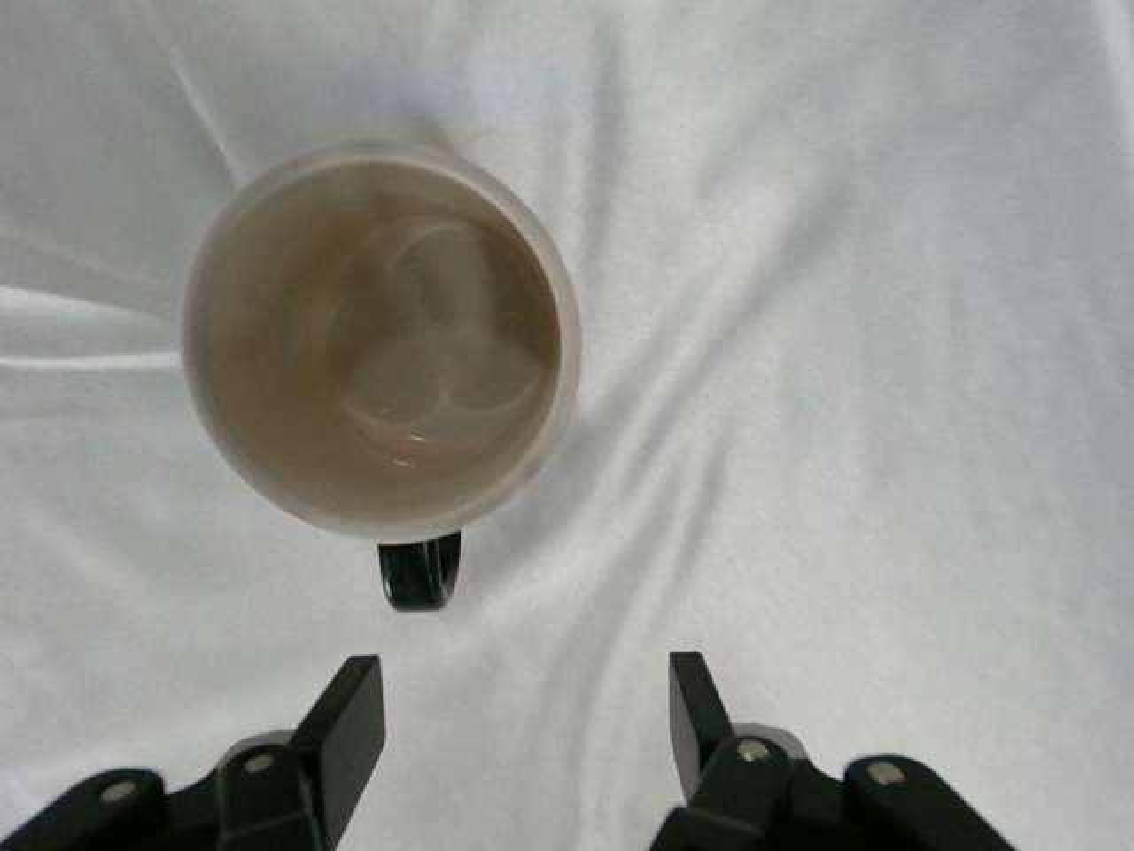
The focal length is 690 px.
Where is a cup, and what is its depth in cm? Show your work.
Location: (380, 314)
Endpoints: (218, 218), (538, 464)
Apparent size = √((538 - 218)² + (464 - 218)²) = 404 px
Actual size ≈ 12.6 cm
Distance = focal length · actual size / apparent size = 690 · 12.6 / 404 = 21.5 cm
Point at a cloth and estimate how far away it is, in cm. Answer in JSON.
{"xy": [840, 222], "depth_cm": 24.0}
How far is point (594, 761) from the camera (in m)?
0.27
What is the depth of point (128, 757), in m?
0.26
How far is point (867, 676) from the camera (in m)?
0.27
